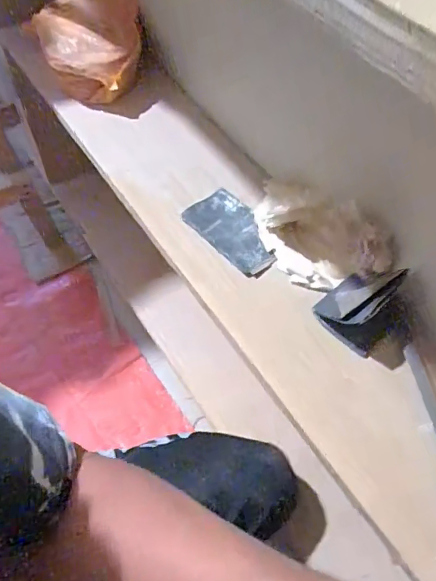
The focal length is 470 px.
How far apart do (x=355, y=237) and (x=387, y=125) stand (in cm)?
14.9

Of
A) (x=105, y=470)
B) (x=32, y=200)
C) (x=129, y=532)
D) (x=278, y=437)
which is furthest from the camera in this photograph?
(x=32, y=200)

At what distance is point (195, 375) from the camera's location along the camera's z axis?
908 millimetres

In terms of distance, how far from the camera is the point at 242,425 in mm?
852

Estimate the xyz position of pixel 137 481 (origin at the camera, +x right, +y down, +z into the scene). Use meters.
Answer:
(-0.047, 0.114, 0.287)

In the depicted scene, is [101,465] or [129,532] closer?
[129,532]

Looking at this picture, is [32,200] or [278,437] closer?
[278,437]

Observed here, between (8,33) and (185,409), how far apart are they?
66.9 cm

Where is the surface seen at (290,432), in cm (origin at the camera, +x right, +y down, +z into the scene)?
(12.3, 24.0, 79.6)

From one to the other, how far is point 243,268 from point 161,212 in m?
0.123

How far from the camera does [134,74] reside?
565 millimetres

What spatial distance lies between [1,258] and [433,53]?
0.988 metres

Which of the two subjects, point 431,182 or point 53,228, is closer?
point 431,182

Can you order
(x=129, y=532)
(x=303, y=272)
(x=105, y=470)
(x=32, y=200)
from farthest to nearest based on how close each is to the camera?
(x=32, y=200) > (x=303, y=272) > (x=105, y=470) > (x=129, y=532)

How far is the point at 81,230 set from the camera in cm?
92.8

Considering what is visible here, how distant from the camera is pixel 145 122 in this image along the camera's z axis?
61.2cm

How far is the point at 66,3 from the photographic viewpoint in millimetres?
624

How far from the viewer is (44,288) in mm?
1006

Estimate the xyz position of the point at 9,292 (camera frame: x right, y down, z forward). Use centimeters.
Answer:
(-43.8, 0.5, 102.2)

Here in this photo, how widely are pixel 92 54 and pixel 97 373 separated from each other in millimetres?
594

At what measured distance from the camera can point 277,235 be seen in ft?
1.715

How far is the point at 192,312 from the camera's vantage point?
877 mm

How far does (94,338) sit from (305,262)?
57.4cm
